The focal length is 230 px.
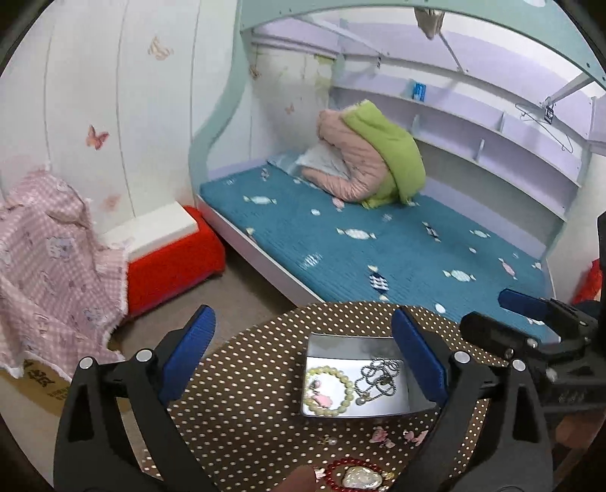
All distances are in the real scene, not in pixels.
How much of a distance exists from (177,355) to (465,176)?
163.6cm

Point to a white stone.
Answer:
(354,476)

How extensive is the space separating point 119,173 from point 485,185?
208.3 cm

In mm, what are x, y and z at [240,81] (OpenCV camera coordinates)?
(-352, -917, 1043)

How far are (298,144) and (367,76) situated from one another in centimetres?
76.9

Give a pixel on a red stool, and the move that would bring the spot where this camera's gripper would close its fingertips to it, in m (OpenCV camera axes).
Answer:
(171, 257), offset (-0.610, 0.027, 0.820)

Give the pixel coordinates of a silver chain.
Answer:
(377, 377)

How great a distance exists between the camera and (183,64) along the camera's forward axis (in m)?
0.776

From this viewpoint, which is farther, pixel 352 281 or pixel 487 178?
pixel 487 178

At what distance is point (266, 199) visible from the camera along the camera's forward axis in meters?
1.166

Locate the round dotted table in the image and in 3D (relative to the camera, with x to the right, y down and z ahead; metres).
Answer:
(246,397), at (-0.067, 0.182, 0.226)

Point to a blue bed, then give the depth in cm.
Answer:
(378,242), 97.2 cm

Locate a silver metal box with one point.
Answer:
[415, 405]

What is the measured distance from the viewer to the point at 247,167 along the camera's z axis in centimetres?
144.1

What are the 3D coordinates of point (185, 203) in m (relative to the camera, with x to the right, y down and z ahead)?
(-0.700, -0.237, 1.241)

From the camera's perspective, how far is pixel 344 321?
329 mm

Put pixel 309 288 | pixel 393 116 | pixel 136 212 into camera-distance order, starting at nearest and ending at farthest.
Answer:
pixel 309 288 < pixel 136 212 < pixel 393 116

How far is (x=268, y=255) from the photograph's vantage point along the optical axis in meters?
0.890

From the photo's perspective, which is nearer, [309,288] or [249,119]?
[309,288]

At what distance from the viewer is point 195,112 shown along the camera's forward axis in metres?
0.989

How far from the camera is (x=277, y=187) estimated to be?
4.212 feet

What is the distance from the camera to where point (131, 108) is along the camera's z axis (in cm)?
72.3

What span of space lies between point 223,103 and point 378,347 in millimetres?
1326
